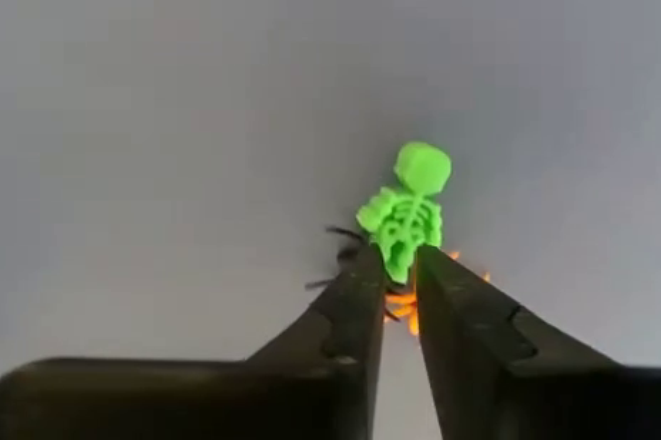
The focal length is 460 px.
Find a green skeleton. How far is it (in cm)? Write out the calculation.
Location: (408, 210)
Opposite edges: (379, 189), (442, 233)
Size in the image = √((442 - 379)² + (233 - 189)²) = 77 px
Real size ≈ 2.0 cm
Distance = focal length · real size / size in the image = 460 · 2.0 / 77 = 11.9 cm
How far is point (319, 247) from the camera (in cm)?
13.1
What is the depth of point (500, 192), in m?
0.12
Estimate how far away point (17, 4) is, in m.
0.11
